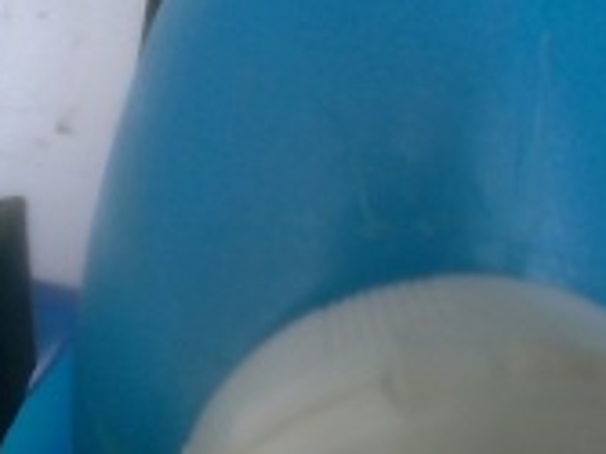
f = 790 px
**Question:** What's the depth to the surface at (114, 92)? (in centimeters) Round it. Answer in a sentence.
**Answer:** Measured from the camera, the surface at (114, 92) is 36 centimeters away.

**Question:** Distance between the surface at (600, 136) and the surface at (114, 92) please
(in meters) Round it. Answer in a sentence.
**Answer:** From the surface at (600, 136) to the surface at (114, 92) it is 0.32 meters.

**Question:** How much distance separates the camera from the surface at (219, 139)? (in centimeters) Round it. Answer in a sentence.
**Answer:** The distance between the lens and the surface at (219, 139) is 7 centimeters.

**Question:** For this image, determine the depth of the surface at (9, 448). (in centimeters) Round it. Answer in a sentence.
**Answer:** From where the picture was taken, the surface at (9, 448) is about 25 centimeters away.

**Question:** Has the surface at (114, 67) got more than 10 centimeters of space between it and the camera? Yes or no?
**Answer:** yes

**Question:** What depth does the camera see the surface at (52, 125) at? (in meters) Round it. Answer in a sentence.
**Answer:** The distance from the camera to the surface at (52, 125) is 0.36 meters.

